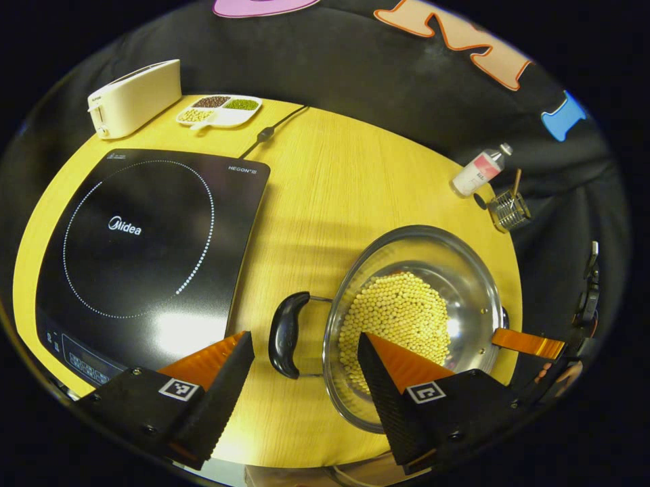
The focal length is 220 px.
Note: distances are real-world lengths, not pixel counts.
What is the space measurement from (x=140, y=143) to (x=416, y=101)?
1.718 ft

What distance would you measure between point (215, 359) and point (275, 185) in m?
0.239

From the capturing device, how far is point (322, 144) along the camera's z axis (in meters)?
0.337

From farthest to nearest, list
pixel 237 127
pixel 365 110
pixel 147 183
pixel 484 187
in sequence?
pixel 484 187
pixel 365 110
pixel 237 127
pixel 147 183

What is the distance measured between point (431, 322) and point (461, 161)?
0.463m

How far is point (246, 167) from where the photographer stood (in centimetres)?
21.6

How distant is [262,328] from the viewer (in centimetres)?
18.8

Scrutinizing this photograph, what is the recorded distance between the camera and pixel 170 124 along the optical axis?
0.259 m

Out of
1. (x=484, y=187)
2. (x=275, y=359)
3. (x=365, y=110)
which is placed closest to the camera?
(x=275, y=359)

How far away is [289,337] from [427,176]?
434 millimetres

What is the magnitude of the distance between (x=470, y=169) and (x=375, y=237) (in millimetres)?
292

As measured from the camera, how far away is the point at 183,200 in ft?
0.574

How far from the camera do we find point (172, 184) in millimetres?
177

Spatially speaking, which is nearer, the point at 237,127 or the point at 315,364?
the point at 315,364

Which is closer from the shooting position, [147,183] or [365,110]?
[147,183]

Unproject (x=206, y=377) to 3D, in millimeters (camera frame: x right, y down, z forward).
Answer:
(-56, 75, 74)

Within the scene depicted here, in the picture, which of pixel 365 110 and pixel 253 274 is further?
pixel 365 110

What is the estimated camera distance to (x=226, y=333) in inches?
5.64

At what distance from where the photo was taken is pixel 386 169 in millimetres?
363

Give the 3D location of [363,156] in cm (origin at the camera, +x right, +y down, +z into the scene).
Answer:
(7.1, -17.8, 35.7)

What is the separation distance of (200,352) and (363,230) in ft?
0.791

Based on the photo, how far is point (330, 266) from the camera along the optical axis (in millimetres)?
243

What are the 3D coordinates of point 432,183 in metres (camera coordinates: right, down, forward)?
(0.225, -0.141, 0.395)
